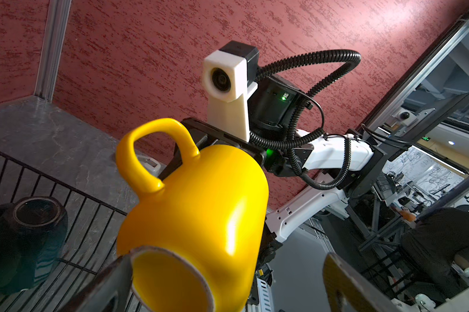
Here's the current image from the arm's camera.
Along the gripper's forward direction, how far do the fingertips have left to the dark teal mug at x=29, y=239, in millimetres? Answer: 112 mm.
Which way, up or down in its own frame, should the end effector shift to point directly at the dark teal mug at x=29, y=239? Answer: Down.
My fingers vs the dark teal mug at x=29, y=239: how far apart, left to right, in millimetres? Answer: 247 mm left.
